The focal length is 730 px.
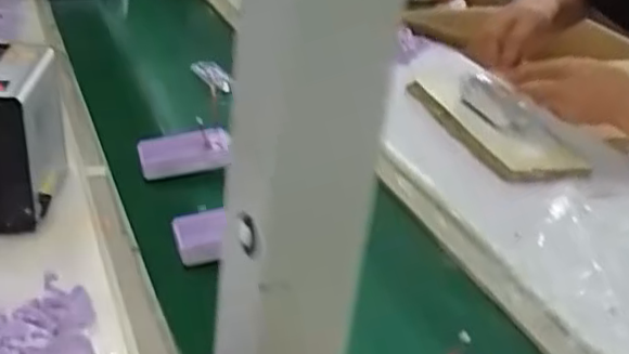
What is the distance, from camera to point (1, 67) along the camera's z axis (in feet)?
2.158

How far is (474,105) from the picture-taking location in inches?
38.14

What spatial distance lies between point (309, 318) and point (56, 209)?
39.7cm

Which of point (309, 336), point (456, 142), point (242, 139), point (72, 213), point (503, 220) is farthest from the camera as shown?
point (456, 142)

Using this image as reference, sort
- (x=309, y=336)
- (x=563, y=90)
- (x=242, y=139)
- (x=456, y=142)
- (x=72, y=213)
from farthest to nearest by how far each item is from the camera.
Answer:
(x=456, y=142) → (x=563, y=90) → (x=72, y=213) → (x=309, y=336) → (x=242, y=139)

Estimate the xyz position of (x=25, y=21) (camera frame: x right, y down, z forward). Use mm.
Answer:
(-480, -259, 1156)

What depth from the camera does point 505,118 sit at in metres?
0.953

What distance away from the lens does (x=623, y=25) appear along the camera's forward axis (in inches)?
46.28

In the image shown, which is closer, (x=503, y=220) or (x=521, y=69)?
(x=503, y=220)

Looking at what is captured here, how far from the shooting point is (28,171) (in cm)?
64.6

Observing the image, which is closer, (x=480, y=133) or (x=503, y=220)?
(x=503, y=220)

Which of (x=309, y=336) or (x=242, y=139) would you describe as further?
(x=309, y=336)

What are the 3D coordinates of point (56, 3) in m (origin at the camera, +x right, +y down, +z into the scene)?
(-0.513, -0.346, 1.391)

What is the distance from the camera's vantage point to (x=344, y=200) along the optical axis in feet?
1.094

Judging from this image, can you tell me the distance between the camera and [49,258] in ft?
2.132

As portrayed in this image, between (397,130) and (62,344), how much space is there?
0.630 meters

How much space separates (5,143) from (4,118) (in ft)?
0.080

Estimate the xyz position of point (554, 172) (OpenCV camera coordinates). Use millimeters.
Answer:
(266, -6, 842)

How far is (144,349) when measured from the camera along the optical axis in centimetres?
57.0

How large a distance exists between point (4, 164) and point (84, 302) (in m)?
0.155

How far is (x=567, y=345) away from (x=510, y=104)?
407 millimetres

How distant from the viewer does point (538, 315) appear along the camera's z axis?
0.655m

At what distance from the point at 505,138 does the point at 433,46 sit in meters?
0.369
